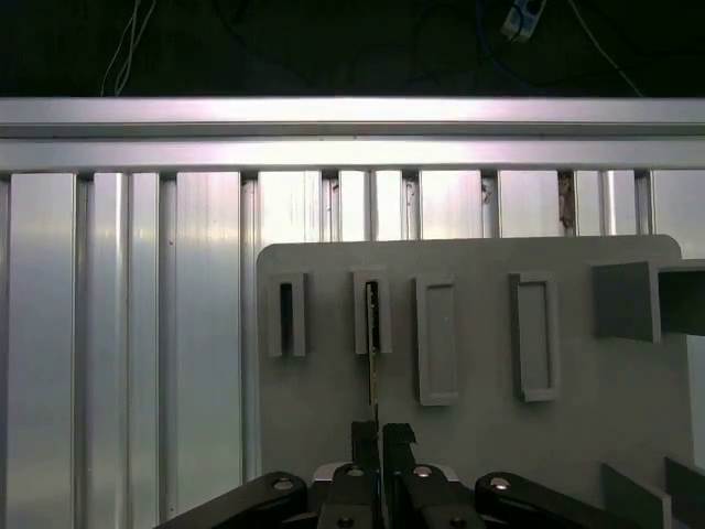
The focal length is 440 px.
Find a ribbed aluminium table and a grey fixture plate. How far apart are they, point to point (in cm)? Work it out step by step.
Ribbed aluminium table: pixel (132, 330), depth ≈ 20.9 cm
Grey fixture plate: pixel (486, 441), depth ≈ 20.5 cm
Gap across the image ≈ 17.7 cm
Depth gap = 20.9 − 20.5 = 0.4 cm
Straight-line distance = √(gap across the image² + depth gap²) = √(17.7² + 0.4²) = 17.7 cm
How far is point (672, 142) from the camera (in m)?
0.22
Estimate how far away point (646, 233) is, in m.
0.22
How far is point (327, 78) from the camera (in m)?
1.05
